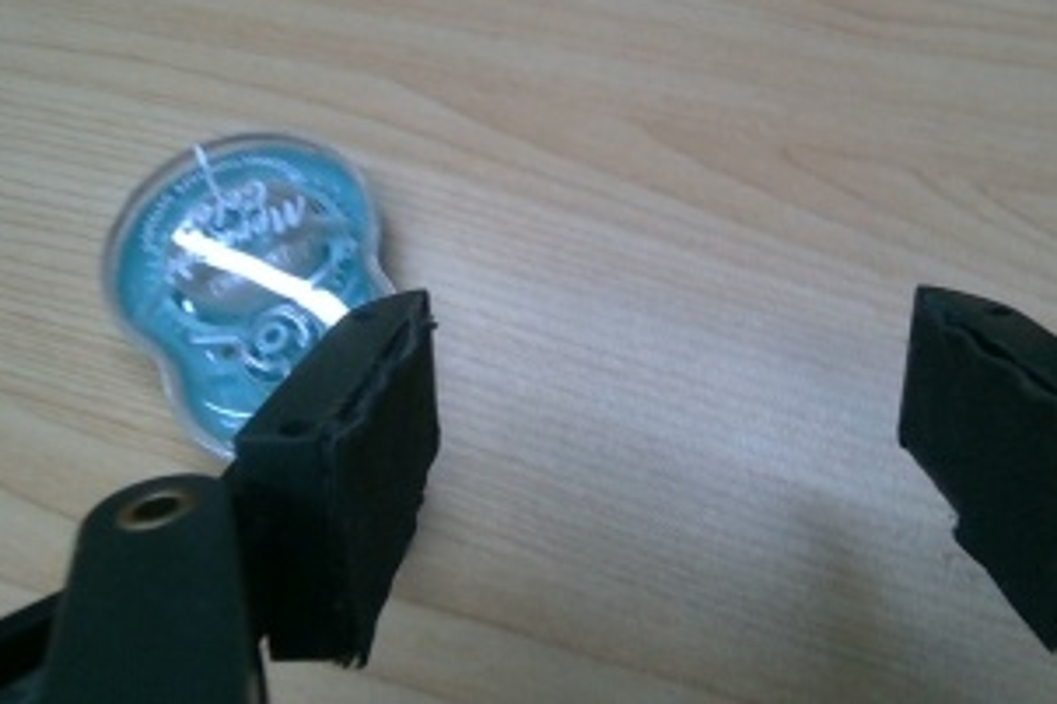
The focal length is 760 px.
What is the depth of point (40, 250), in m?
0.161
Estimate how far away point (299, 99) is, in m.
0.181
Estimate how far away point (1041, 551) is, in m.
0.070
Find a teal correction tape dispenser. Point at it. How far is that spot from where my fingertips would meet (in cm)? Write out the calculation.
Where the fingertips would meet: pixel (664, 327), depth ≈ 11.2 cm
Teal correction tape dispenser: pixel (243, 246), depth ≈ 14.3 cm
Forward = object depth - fingertip depth = 14.3 - 11.2 = 3.1 cm
Right of the fingertips ≈ -7.7 cm
Down from the fingertips ≈ -1.3 cm
Distance = √(forward² + right² + down²) = √(3.1² + (-7.7)² + (-1.3)²) = 8.4 cm
